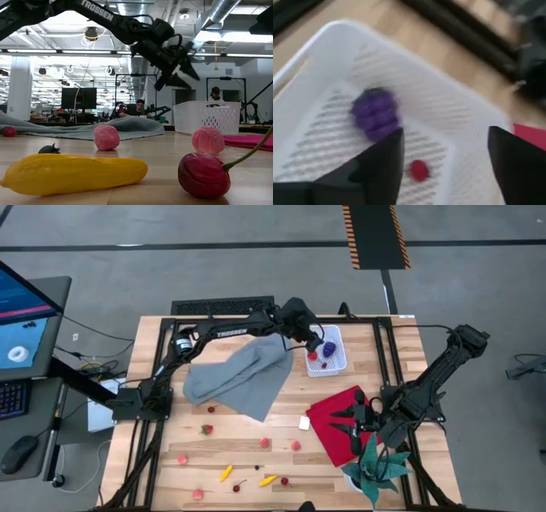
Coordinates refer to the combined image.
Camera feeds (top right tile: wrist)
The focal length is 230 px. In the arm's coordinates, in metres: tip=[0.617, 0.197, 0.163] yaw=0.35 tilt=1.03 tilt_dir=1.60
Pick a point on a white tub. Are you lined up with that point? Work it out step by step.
White tub: at (326, 127)
Spot straight below the gripper: (365, 195)
Error right in the picture ~ -0.049 m
Error up in the picture ~ 0.058 m
Picture right, in the arm's axes = (cos(yaw), sin(yaw)) = (cos(0.35), sin(0.35)) = (0.939, 0.343)
Picture up, in the arm's axes = (-sin(yaw), cos(yaw)) = (-0.343, 0.939)
Move = error right * picture right + error up * picture up = -0.049 * (0.939, 0.343) + 0.058 * (-0.343, 0.939) = (-0.066, 0.038) m
New position = tip + move = (0.617, 0.197) + (-0.066, 0.038) = (0.551, 0.235) m
Distance to move = sqrt((-0.066)**2 + 0.038**2) = 0.076 m
Lined up (within 0.02 m)? 0.076 >= 0.02, so no
